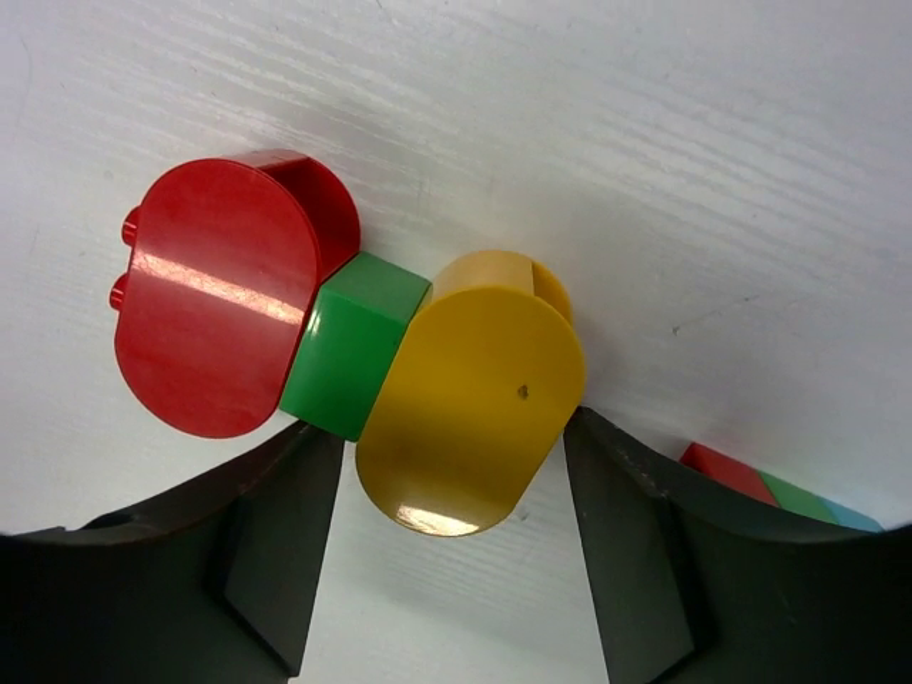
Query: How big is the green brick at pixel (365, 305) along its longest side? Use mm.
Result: About 42 millimetres
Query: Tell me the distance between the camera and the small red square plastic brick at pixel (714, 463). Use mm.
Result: About 142 millimetres
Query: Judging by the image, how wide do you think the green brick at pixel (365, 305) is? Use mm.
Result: About 18 millimetres
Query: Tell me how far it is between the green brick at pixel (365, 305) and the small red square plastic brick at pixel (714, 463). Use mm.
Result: About 97 millimetres
